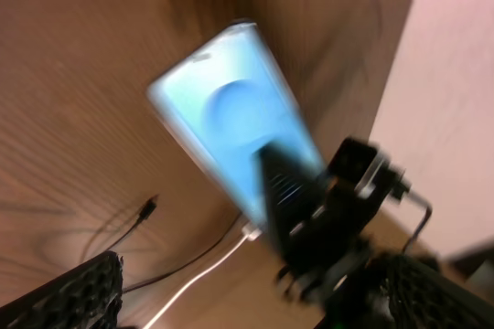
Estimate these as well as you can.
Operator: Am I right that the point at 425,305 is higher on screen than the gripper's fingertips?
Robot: No.
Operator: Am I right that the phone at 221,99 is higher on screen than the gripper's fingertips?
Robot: Yes.
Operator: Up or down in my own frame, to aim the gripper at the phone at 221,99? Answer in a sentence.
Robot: Go up.
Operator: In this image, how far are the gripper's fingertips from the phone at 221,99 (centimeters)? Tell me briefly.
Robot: Around 11.2 centimeters, I'd say.
